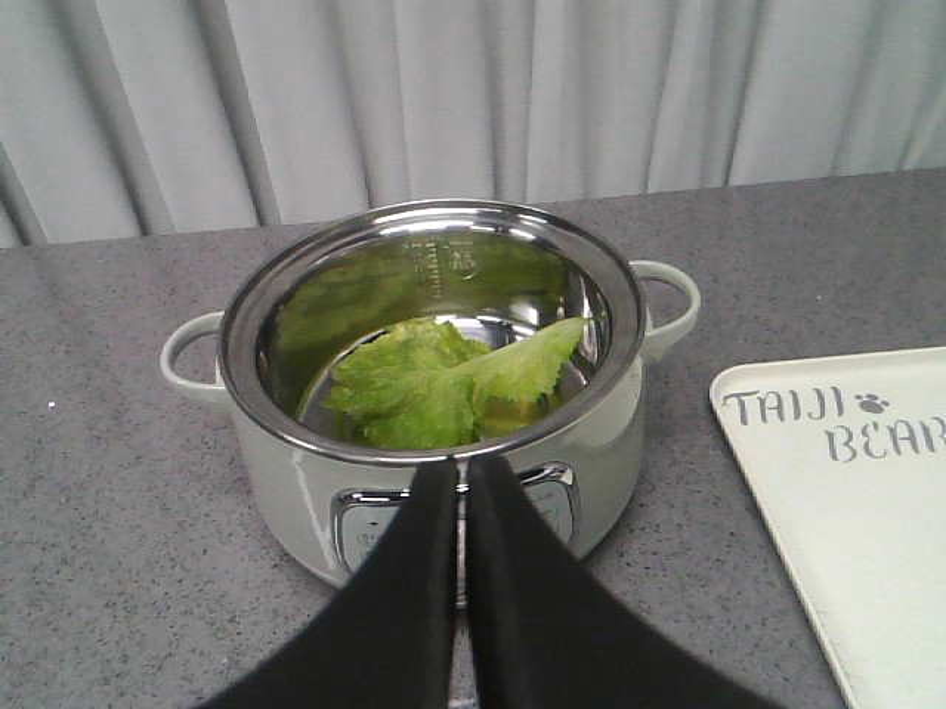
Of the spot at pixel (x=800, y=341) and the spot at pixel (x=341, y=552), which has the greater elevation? the spot at pixel (x=341, y=552)
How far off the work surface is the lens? 14.9 inches
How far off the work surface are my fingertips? 11.1 inches
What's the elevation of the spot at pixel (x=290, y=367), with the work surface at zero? 3.4 inches
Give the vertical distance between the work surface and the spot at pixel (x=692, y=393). 0.0 inches
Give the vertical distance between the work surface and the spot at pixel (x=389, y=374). 2.9 inches
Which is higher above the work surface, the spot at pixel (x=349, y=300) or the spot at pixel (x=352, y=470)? the spot at pixel (x=352, y=470)
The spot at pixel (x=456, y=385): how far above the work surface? 3.2 inches
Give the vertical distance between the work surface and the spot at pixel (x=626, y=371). 5.3 inches
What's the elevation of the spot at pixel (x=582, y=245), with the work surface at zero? 5.2 inches
